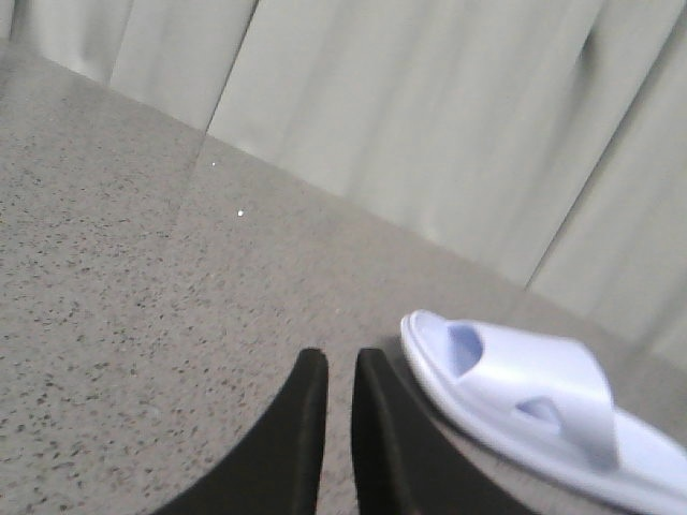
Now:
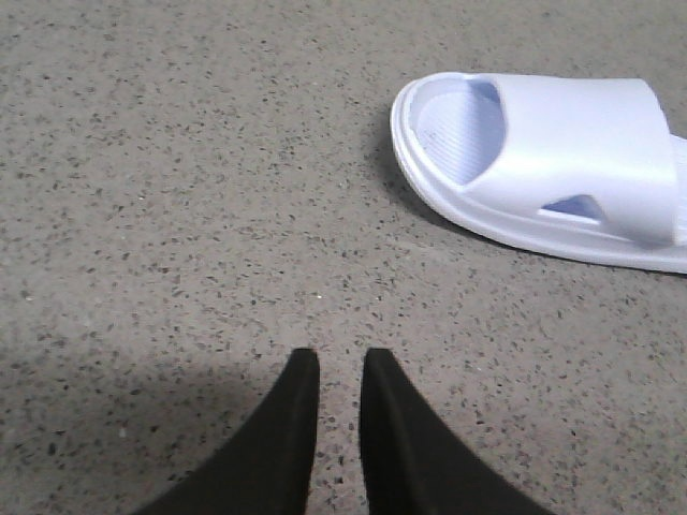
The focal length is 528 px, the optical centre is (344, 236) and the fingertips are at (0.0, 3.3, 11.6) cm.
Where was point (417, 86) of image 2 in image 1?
[417, 312]
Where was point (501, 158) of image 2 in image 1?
[482, 364]
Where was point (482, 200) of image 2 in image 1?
[470, 390]
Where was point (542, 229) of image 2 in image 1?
[515, 430]
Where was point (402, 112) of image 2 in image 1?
[409, 322]
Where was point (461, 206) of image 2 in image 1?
[454, 396]
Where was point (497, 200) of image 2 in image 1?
[481, 392]
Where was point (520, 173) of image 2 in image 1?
[496, 377]
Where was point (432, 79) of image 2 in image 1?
[426, 314]
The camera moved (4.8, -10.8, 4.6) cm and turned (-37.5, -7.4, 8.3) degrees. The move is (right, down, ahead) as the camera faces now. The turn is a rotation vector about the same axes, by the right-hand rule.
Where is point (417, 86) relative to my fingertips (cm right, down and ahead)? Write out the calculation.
Match in image 1: (417, 312)
Lens distortion: small
With the camera's turn undone = (417, 312) rotated by (37.5, 7.4, -8.3) degrees = (490, -84)
Shift in y = -84 - 86 = -170 px
Pixels from centre = -84 - 236 = -320 px
Depth = (focal length * move down - pixels from centre * move ahead) / shift = (528 * (-10.8) - (-320) * 4.6) / (-170) = (-5702.4 - (-1472)) / (-170) = -4230.4 / (-170) = 24.9 cm
Right of the camera = (x - centre x) * depth / focal length = (417 - 344) * 24.9 / 528 = 3.4 cm
Down from the camera = (y - centre y) * depth / focal length = (86 - 236) * 24.9 / 528 = -7.1 cm
Offset = (right, down, depth) - fingertips = (3.4, -7.1, 24.9) - (0.0, 3.3, 11.6) = (3.4, -10.4, 13.3) cm
Between the fingers? no
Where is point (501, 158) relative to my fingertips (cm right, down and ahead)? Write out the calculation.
Match in image 1: (482, 364)
Lens distortion: small
With the camera's turn undone = (482, 364) rotated by (37.5, 7.4, -8.3) degrees = (566, -31)
Shift in y = -31 - 158 = -189 px
Pixels from centre = -31 - 236 = -267 px
Depth = (focal length * move down - pixels from centre * move ahead) / shift = (528 * (-10.8) - (-267) * 4.6) / (-189) = (-5702.4 - (-1228.2)) / (-189) = -4474.2 / (-189) = 23.7 cm
Right of the camera = (x - centre x) * depth / focal length = (501 - 344) * 23.7 / 528 = 7.0 cm
Down from the camera = (y - centre y) * depth / focal length = (158 - 236) * 23.7 / 528 = -3.5 cm
Offset = (right, down, depth) - fingertips = (7.0, -3.5, 23.7) - (0.0, 3.3, 11.6) = (7.0, -6.8, 12.1) cm
Between the fingers? no
